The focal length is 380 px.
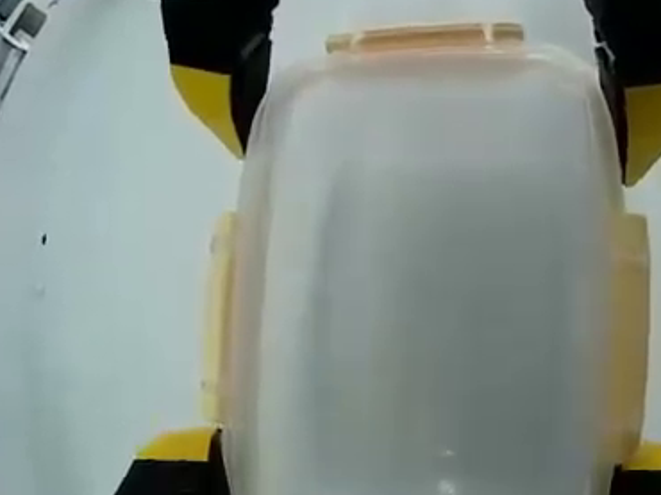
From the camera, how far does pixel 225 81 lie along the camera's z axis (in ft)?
0.296

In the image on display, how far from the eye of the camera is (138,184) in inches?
9.89

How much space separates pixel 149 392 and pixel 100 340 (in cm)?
6.7

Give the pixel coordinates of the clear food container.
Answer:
[426,329]

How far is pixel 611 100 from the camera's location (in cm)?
6.5

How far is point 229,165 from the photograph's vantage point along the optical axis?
21.7 cm

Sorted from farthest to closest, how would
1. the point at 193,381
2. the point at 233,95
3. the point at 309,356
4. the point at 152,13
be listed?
1. the point at 152,13
2. the point at 193,381
3. the point at 309,356
4. the point at 233,95

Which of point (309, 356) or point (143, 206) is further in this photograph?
point (143, 206)

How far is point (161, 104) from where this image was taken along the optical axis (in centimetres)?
26.3

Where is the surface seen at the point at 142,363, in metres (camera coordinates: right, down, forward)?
(-0.127, 0.072, 0.218)

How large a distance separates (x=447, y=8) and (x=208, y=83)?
0.169 meters

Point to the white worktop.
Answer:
[86, 267]

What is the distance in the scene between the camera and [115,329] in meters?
0.235

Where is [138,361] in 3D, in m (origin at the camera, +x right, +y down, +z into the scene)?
(-0.131, 0.071, 0.220)

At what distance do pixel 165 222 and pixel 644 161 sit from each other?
246mm

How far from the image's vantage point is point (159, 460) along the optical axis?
79mm

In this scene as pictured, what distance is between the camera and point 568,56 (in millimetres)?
152

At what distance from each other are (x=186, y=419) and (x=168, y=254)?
3.86 inches

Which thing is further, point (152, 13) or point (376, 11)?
point (152, 13)
